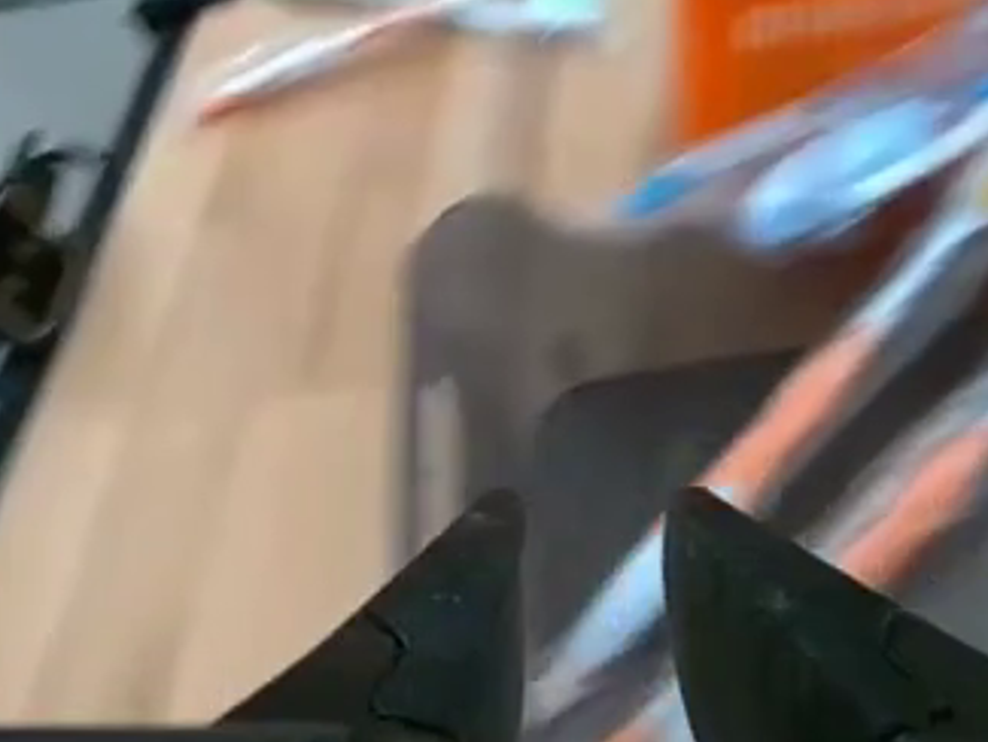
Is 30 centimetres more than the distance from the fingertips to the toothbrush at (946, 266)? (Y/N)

Y.

